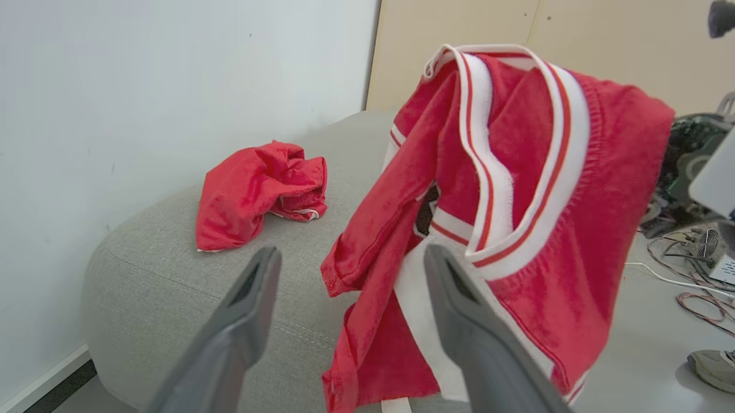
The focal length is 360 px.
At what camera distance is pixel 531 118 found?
0.657ft

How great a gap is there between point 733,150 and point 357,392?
0.850 ft

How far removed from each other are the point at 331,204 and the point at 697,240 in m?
1.470

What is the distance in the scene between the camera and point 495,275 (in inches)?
7.10

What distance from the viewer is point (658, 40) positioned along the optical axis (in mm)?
1183

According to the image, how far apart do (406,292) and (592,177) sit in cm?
13.2

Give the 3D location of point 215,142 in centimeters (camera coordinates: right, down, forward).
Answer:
(-32.7, -13.9, 75.4)

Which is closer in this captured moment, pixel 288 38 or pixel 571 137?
pixel 571 137

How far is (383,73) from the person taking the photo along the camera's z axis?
1.425 meters

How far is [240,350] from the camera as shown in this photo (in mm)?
74

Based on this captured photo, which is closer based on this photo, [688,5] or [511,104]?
[511,104]

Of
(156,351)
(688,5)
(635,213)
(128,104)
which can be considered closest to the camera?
(635,213)

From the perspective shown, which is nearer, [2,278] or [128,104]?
[2,278]

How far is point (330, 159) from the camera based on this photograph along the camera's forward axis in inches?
25.81

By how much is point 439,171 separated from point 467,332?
0.153m

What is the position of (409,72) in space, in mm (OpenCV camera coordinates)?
(157, -509, 1393)

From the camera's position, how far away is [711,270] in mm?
1162

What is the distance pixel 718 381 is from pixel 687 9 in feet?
3.530

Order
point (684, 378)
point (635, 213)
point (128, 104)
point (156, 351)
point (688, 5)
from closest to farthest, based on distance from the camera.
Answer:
point (635, 213) → point (156, 351) → point (128, 104) → point (684, 378) → point (688, 5)

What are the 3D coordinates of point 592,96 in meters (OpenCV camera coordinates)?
(0.113, -0.055, 0.187)

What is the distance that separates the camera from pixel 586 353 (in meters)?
0.180

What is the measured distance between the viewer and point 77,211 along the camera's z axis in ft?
1.627

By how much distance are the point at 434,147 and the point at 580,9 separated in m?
1.325
